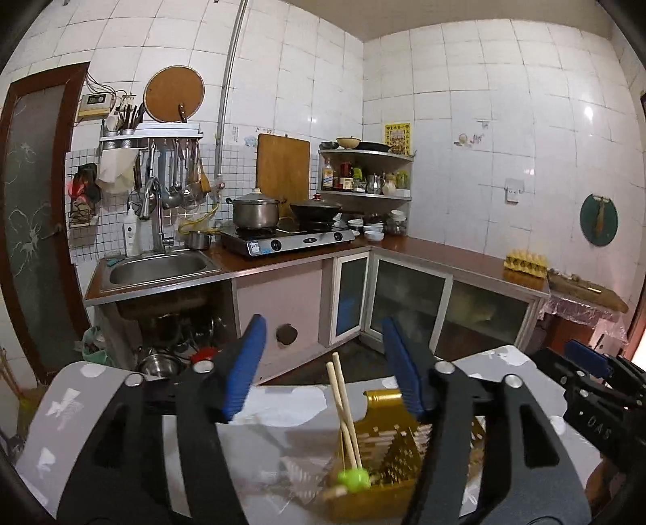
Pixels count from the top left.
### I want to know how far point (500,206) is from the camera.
Its depth is about 1.37 meters.

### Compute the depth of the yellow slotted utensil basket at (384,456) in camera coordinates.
The yellow slotted utensil basket at (384,456) sits about 0.22 meters away.

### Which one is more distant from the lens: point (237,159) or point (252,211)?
It's point (237,159).

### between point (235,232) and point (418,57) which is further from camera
It's point (418,57).

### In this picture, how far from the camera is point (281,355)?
Estimated at 1.32 meters.

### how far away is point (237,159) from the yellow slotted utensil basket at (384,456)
My estimate is 1.57 meters.

